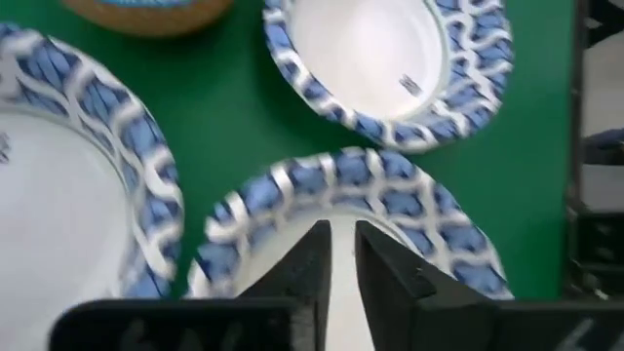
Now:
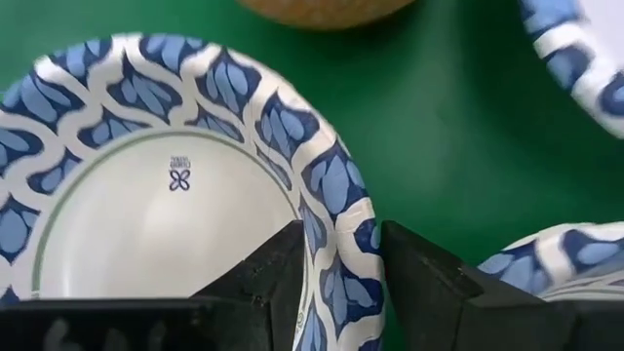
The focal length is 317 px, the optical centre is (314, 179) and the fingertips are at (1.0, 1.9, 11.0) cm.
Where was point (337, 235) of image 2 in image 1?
[146, 176]
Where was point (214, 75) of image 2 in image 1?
[36, 56]
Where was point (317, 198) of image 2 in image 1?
[132, 153]
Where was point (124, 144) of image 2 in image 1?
out of view
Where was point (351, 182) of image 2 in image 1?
[159, 138]
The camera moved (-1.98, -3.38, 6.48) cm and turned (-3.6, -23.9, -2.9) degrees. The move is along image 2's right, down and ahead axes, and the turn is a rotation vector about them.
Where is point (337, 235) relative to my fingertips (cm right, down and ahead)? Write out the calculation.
Same point in image 1: (146, 176)
Lens distortion: small
Without the rotation = (146, 176) rotated by (3.6, 23.9, 2.9) degrees = (292, 153)
Parallax in y = 153 - 235 = -82 px
Pixels from centre = 153 - 179 = -26 px
Depth = (focal length · move down - pixels from centre · move ahead) / parallax = (317 · (-3.38) - (-26) · 6.48) / (-82) = (-1071.46 - (-168.48)) / (-82) = -902.98 / (-82) = 11.0 cm
Right of the camera = (x - centre x) · depth / focal length = (337 - 314) · 11.0 / 317 = 0.8 cm
Down from the camera = (y - centre y) · depth / focal length = (235 - 179) · 11.0 / 317 = 1.9 cm
Offset = (right, down, depth) - fingertips = (0.8, 1.9, 11.0) - (1.0, 1.9, 11.0) = (-0.2, 0.0, 0.0) cm
Between the fingers? yes
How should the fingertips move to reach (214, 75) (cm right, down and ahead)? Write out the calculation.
Same point in image 1: (36, 56)
Lens distortion: small
Without the rotation = (36, 56) rotated by (3.6, 23.9, 2.9) degrees = (217, 53)
Parallax in y = 53 - 75 = -22 px
Pixels from centre = 53 - 179 = -126 px
Depth = (focal length · move down - pixels from centre · move ahead) / parallax = (317 · (-3.38) - (-126) · 6.48) / (-22) = (-1071.46 - (-816.48)) / (-22) = -254.98 / (-22) = 11.6 cm
Right of the camera = (x - centre x) · depth / focal length = (214 - 314) · 11.6 / 317 = -3.7 cm
Down from the camera = (y - centre y) · depth / focal length = (75 - 179) · 11.6 / 317 = -3.8 cm
Offset = (right, down, depth) - fingertips = (-3.7, -3.8, 11.6) - (1.0, 1.9, 11.0) = (-4.7, -5.7, 0.6) cm
Between the fingers? no
